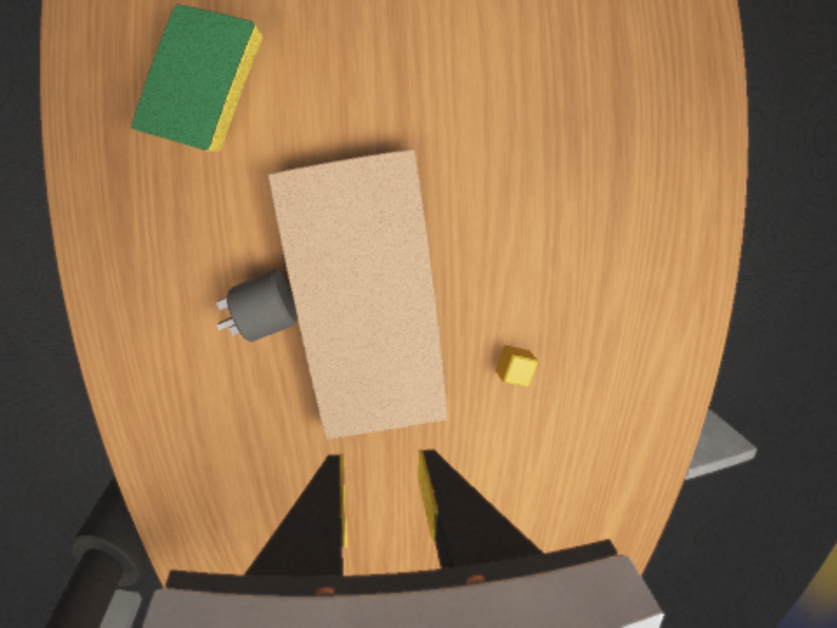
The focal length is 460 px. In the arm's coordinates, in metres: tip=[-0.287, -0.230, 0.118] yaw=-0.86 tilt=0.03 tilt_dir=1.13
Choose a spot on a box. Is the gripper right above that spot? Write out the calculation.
Box: at (363, 290)
Where the gripper would land: (362, 302)
Offset right in the picture: about 0.001 m
Offset up in the picture: about 0.009 m
Picture right, in the arm's axes = (cos(yaw), sin(yaw)) = (cos(-0.86), sin(-0.86)) = (0.652, -0.758)
Picture up, in the arm's axes = (-sin(yaw), cos(yaw)) = (0.758, 0.652)
Move = offset right * picture right + offset up * picture up = 0.001 * (0.652, -0.758) + 0.009 * (0.758, 0.652) = (0.007, 0.005) m
New position = tip + move = (-0.287, -0.230) + (0.007, 0.005) = (-0.280, -0.225) m
Distance to move = sqrt(0.007^2 + 0.005^2) = 0.009 m
Lined up (within 0.02 m)? 0.009 < 0.02, so yes
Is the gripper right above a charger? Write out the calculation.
Charger: at (258, 307)
Where the gripper would land: (362, 302)
Offset right in the picture: about -0.071 m
Offset up in the picture: about 0.003 m
Picture right, in the arm's axes = (cos(yaw), sin(yaw)) = (cos(-0.86), sin(-0.86)) = (0.652, -0.758)
Picture up, in the arm's axes = (-sin(yaw), cos(yaw)) = (0.758, 0.652)
Move = offset right * picture right + offset up * picture up = -0.071 * (0.652, -0.758) + 0.003 * (0.758, 0.652) = (-0.044, 0.056) m
New position = tip + move = (-0.287, -0.230) + (-0.044, 0.056) = (-0.331, -0.174) m
Distance to move = sqrt((-0.044)^2 + 0.056^2) = 0.071 m
Lined up (within 0.02 m)? 0.071 >= 0.02, so no
